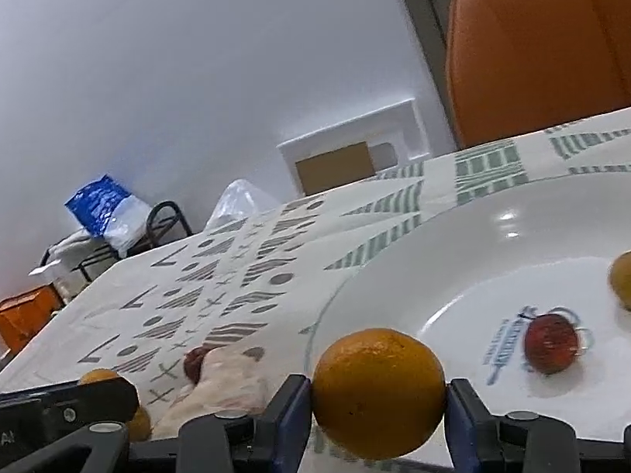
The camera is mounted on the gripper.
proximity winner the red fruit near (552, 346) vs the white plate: The red fruit.
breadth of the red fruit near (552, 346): 0.9 in.
